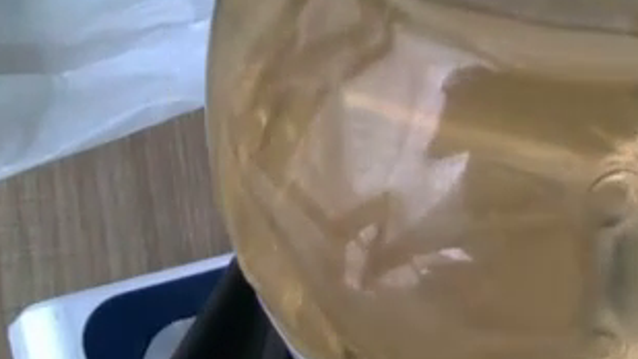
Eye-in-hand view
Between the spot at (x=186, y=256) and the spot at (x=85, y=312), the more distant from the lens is the spot at (x=186, y=256).
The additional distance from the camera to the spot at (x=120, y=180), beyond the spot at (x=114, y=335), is seventy-two millimetres.
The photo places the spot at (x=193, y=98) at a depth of two hundred five millimetres.
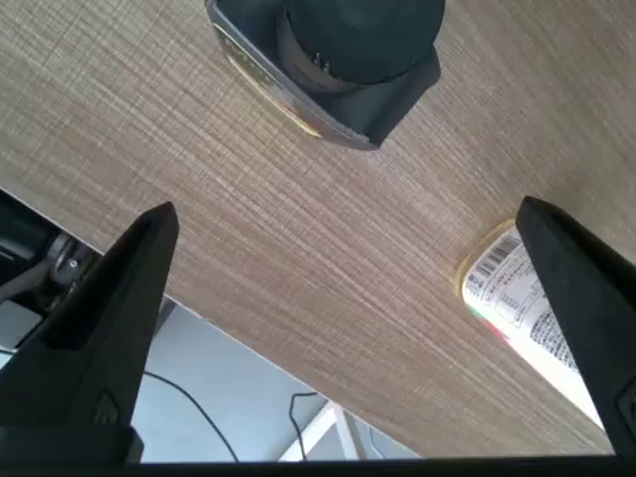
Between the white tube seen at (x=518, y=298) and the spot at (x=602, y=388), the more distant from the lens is the white tube seen at (x=518, y=298).
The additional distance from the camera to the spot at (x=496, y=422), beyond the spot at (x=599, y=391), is one hundred ninety-seven millimetres.
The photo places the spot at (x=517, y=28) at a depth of two hundred twenty-four millimetres.
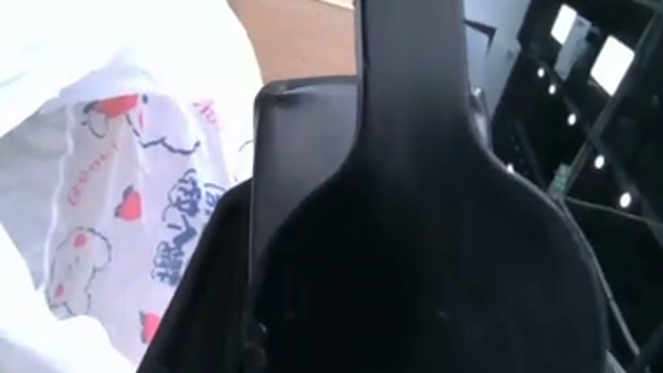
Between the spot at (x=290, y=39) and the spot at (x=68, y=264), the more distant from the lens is the spot at (x=290, y=39).
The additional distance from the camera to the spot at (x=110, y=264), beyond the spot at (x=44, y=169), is seventy-seven millimetres.
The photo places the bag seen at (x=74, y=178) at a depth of four hundred fifty-six millimetres.
